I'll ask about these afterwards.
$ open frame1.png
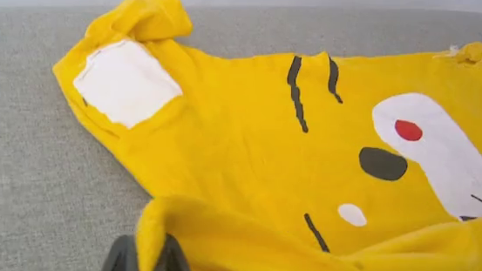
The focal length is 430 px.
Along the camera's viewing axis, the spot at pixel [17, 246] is one hundred ninety-five millimetres out.
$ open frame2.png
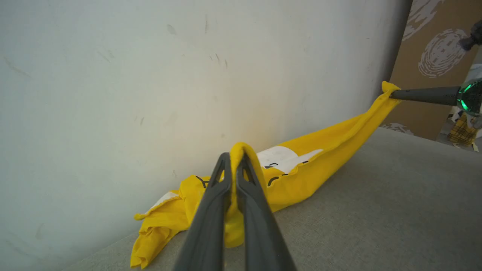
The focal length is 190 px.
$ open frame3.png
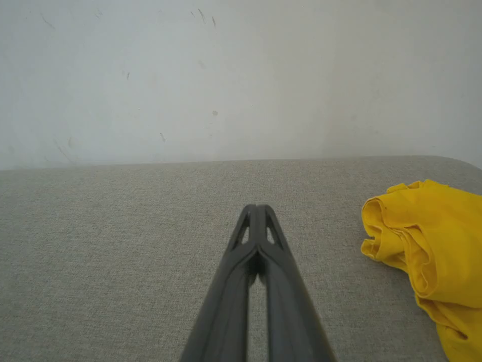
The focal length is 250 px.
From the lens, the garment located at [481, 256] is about one hundred sixty-one millimetres away.
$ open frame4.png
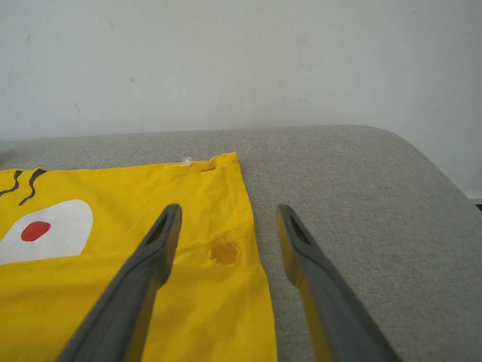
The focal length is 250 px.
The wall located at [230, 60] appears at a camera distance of four hundred eighteen millimetres.
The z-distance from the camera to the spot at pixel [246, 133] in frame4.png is three hundred seventy-one millimetres.
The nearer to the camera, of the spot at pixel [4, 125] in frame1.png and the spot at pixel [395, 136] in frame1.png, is the spot at pixel [4, 125] in frame1.png.
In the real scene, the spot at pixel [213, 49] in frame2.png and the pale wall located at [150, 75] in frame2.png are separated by one hundred seventeen millimetres, point to point.
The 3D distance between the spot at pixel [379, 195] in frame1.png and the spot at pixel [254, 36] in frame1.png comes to one hundred eighty-three millimetres.
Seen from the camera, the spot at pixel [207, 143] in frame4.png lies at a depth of three hundred forty-three millimetres.
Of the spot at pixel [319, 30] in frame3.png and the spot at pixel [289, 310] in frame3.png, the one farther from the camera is the spot at pixel [319, 30] in frame3.png.
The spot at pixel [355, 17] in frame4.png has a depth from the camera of three hundred eighty-six millimetres.
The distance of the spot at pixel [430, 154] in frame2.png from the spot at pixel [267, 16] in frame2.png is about four hundred twenty-nine millimetres.
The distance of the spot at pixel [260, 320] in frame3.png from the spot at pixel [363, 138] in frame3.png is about four hundred sixteen millimetres.
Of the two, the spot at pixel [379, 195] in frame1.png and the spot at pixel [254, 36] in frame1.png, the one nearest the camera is the spot at pixel [379, 195] in frame1.png.
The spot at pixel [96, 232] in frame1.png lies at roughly two hundred thirteen millimetres from the camera.
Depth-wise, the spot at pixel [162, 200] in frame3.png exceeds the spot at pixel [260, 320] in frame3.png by one hundred thirty-six millimetres.
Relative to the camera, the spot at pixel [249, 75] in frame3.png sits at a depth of four hundred forty-one millimetres.
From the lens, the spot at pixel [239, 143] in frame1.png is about two hundred eighty-five millimetres away.
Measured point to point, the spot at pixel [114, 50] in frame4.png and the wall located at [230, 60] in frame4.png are one hundred ninety-five millimetres apart.
